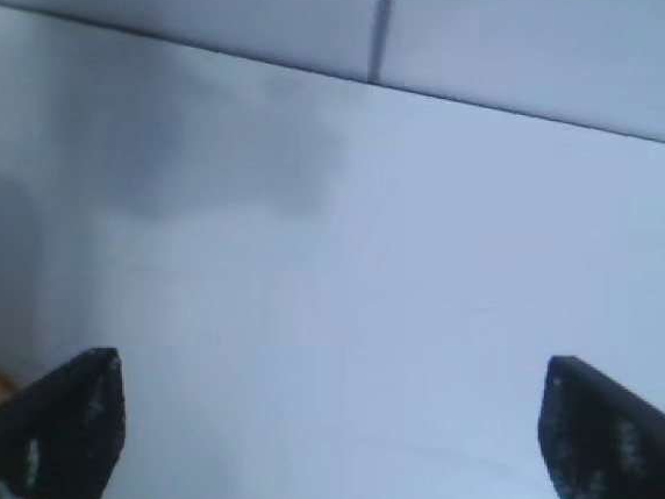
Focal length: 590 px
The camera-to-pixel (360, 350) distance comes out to 30.2 cm.
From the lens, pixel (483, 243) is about 30.6 cm away.
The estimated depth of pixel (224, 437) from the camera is 29.7 cm.
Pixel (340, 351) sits 30.2 cm from the camera.
